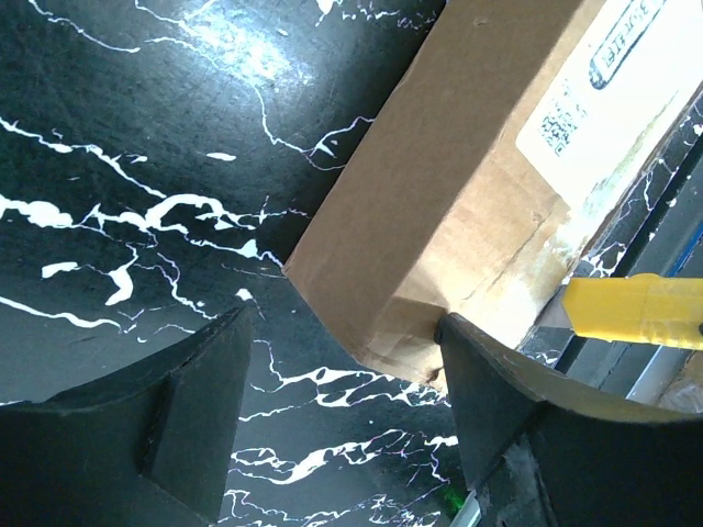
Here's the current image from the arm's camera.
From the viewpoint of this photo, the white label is 14cm away.
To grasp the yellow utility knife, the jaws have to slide right.
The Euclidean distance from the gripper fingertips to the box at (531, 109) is 9cm.
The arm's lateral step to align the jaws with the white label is 9cm to the right.
